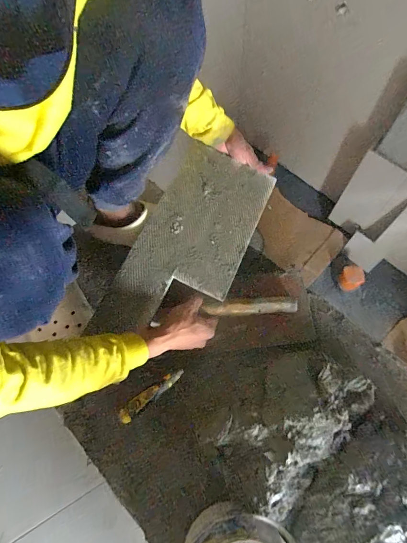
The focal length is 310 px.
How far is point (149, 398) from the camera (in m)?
0.51
